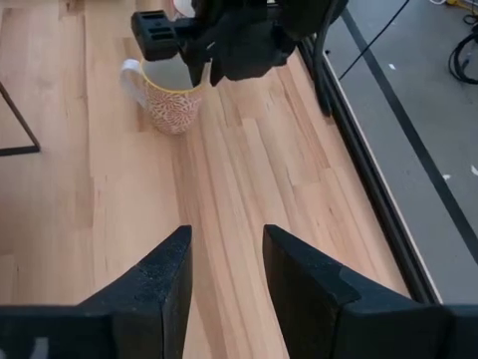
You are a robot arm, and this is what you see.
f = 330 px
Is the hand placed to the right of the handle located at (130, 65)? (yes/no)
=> yes
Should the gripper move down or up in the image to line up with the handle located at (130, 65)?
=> up
